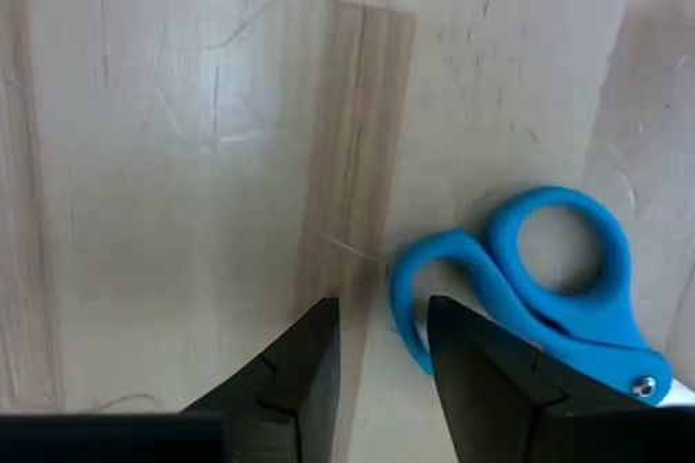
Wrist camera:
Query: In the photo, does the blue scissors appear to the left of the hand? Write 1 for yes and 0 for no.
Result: 0
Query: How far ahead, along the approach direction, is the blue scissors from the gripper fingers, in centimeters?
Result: Looks like 0.5 cm.
